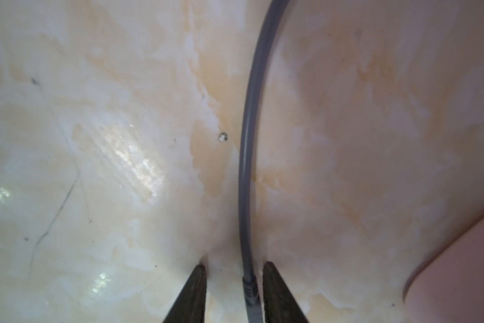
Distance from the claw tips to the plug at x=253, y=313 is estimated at 2.5 cm.
